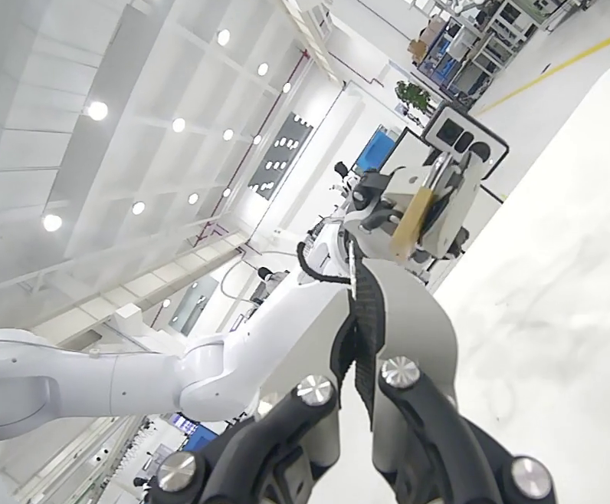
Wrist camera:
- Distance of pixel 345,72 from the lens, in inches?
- About 243.7 inches.
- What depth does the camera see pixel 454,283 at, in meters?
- Roughly 0.561 meters.
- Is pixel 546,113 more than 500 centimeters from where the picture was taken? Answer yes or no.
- no
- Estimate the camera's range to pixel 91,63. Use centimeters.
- That's 359.8 centimeters.
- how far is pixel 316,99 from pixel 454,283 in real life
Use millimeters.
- approx 6248 millimeters
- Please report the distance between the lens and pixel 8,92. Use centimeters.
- Somewhere near 315.1 centimeters.
